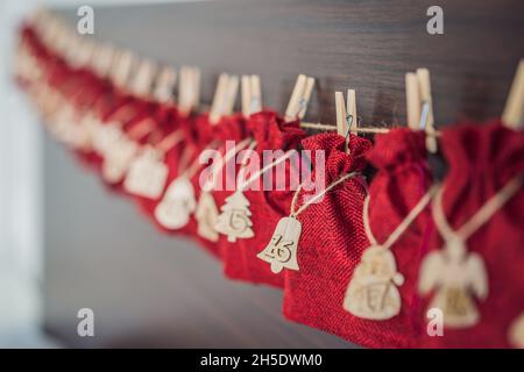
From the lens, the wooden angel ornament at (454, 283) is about 483 millimeters away.
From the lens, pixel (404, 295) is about 534 millimeters away.
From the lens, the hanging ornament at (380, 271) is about 530 millimeters away.
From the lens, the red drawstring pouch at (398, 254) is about 534 millimeters away.
